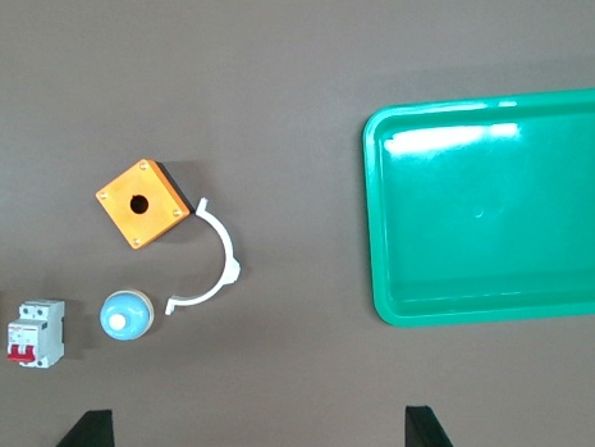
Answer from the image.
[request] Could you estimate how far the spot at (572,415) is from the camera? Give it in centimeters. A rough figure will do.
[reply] 63 cm.
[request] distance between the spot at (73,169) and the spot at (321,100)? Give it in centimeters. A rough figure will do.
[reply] 32 cm.
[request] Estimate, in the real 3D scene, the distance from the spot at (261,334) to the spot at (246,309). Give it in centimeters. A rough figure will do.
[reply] 4 cm.
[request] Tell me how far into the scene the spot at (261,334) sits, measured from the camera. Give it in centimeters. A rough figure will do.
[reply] 63 cm.
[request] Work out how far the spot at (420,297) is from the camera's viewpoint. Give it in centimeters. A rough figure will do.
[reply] 62 cm.
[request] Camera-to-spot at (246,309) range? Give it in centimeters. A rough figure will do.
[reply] 63 cm.
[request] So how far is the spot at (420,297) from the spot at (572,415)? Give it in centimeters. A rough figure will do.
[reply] 25 cm.
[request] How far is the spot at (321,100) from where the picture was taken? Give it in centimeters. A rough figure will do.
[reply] 61 cm.
